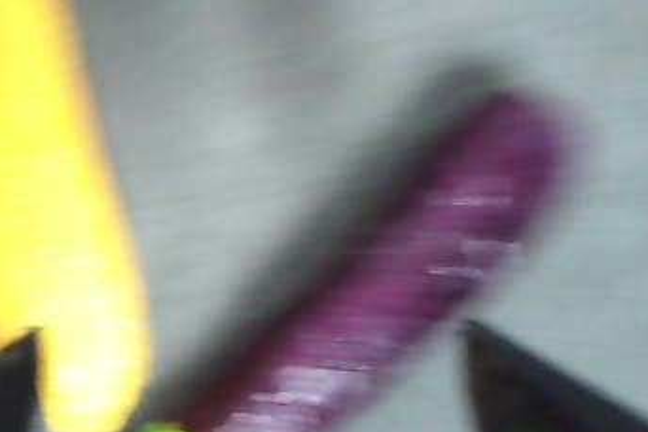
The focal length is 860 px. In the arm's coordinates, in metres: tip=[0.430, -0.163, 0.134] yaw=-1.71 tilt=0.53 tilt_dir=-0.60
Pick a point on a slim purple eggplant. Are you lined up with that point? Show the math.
Slim purple eggplant: pixel (383, 294)
Where the gripper would land: (149, 316)
Offset right in the picture ~ 0.059 m
Offset up in the picture ~ 0.006 m
Picture right, in the arm's axes = (cos(yaw), sin(yaw)) = (cos(-1.71), sin(-1.71)) = (-0.139, -0.990)
Picture up, in the arm's axes = (-sin(yaw), cos(yaw)) = (0.990, -0.139)
Move = offset right * picture right + offset up * picture up = 0.059 * (-0.139, -0.990) + 0.006 * (0.990, -0.139) = (-0.002, -0.059) m
Target = tip + move = (0.430, -0.163) + (-0.002, -0.059) = (0.428, -0.222) m
Length of the move = sqrt((-0.002)**2 + (-0.059)**2) = 0.059 m
Lined up (within 0.02 m)? 0.059 >= 0.02, so no
